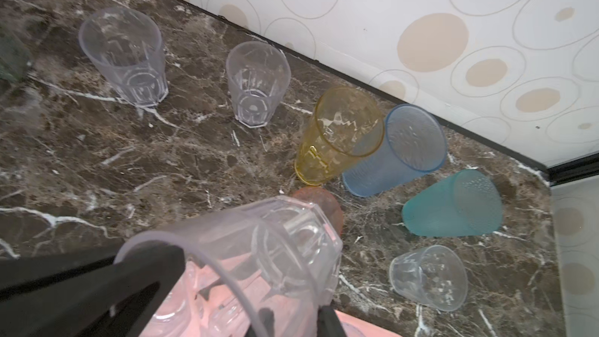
Query: need width of the teal tumbler @ (456, 208)
(in centimeters) Return JSON.
Result: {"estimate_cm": 8}
Query: distance from camera to the teal tumbler @ (456, 208)? (in centimeters) Return JSON.
Result: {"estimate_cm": 31}
